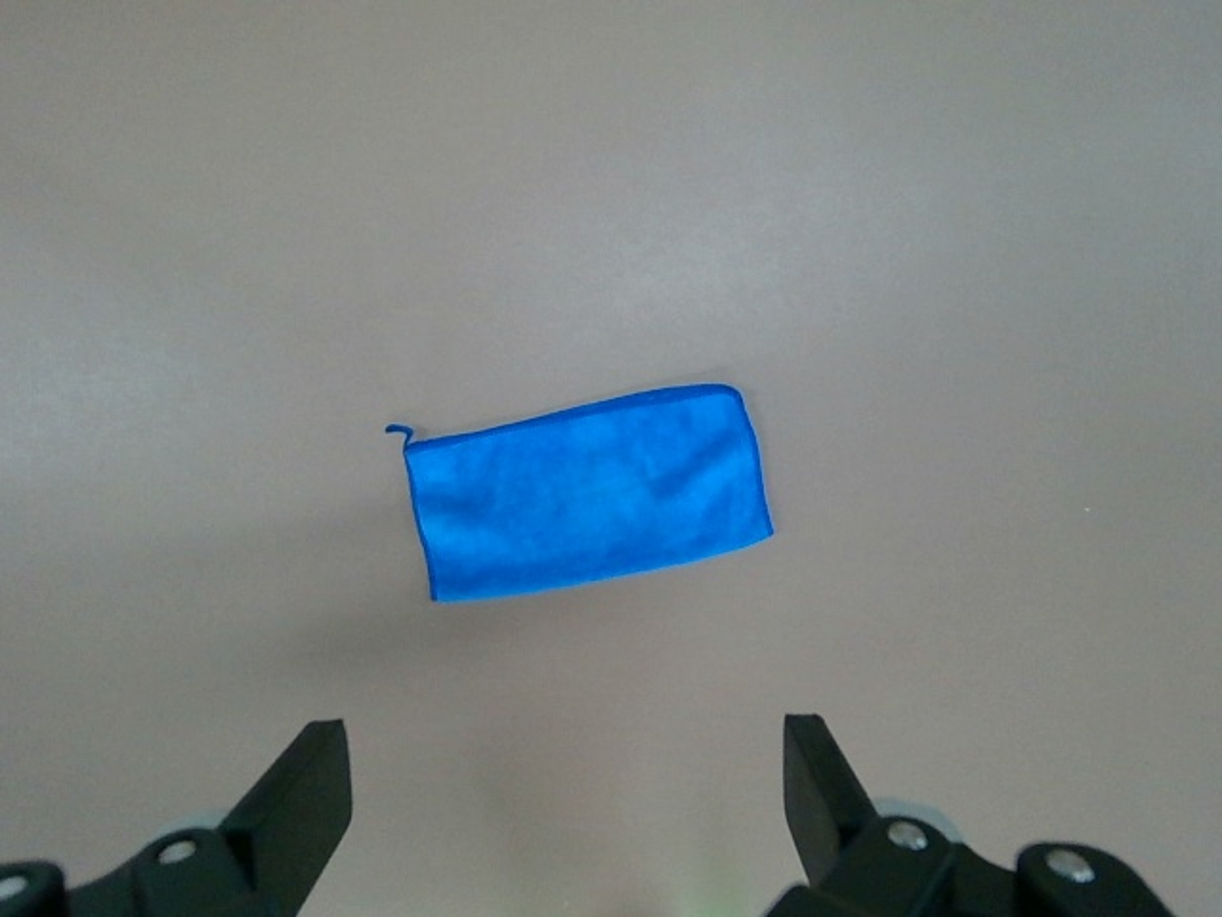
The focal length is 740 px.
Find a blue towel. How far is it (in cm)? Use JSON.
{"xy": [642, 482], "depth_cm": 62.8}
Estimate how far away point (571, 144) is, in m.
0.592
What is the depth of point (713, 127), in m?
0.590
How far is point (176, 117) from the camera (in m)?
0.587
